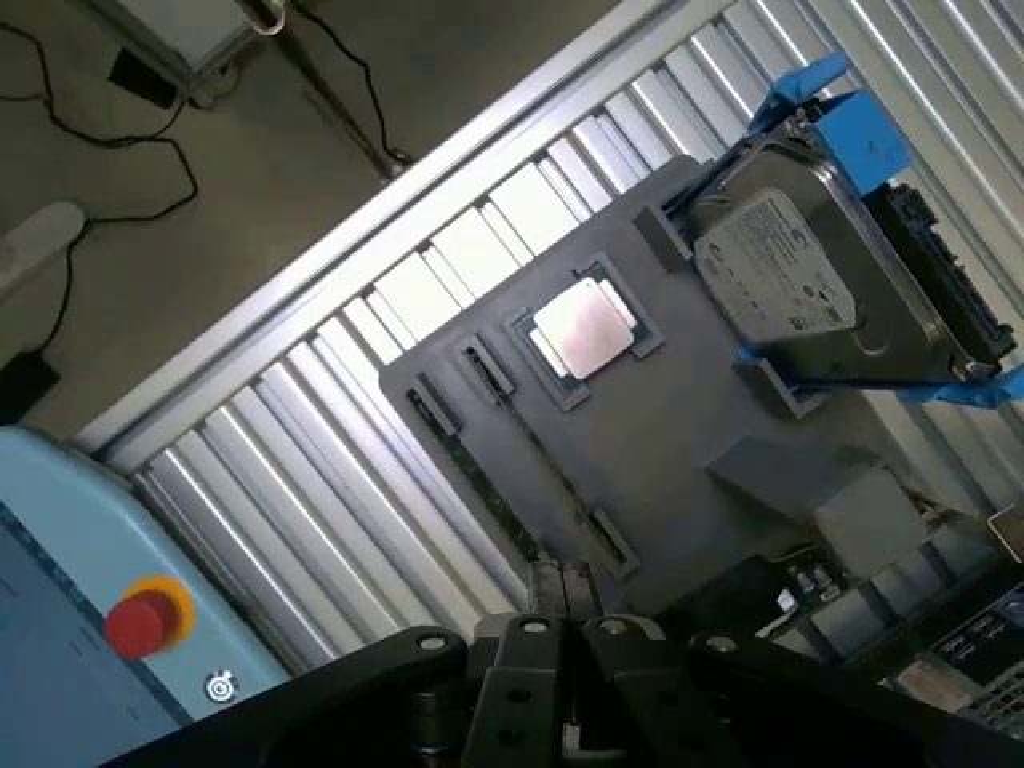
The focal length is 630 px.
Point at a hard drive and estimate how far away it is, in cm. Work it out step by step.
Pixel: (840, 287)
Edges: (746, 142), (909, 383)
Size in pixels = √((909 − 746)² + (383 − 142)²) = 291 px
Real size ≈ 10.2 cm
Depth = focal length × real size / size in pixels = 630 × 10.2 / 291 = 22.1 cm
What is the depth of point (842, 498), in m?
0.20
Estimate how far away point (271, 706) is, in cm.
8.3
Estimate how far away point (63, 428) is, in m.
1.20
